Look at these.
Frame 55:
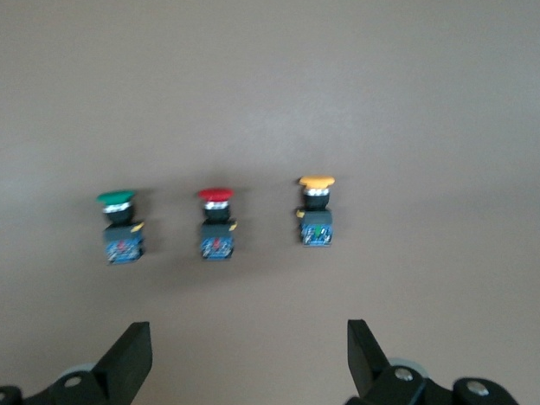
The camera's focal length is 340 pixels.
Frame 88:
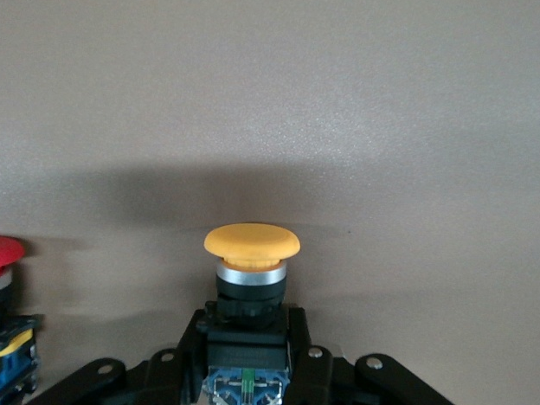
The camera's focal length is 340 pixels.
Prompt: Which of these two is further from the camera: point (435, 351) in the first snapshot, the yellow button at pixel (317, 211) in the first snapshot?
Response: Point (435, 351) in the first snapshot.

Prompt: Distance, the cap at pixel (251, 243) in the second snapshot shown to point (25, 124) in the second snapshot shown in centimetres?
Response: 11.7 cm.

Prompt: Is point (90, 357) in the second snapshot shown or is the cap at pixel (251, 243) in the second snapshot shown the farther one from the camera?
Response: Point (90, 357) in the second snapshot shown.

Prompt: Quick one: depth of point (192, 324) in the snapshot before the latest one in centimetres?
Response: 42.0 cm.

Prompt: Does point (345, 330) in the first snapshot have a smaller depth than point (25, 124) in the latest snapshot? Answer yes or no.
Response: No.

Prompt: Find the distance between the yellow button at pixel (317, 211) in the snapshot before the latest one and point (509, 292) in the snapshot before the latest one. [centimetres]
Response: 29.4 cm.

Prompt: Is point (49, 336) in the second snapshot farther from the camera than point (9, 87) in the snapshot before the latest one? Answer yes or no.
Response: No.

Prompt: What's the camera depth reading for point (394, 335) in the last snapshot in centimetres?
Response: 16.7 cm.

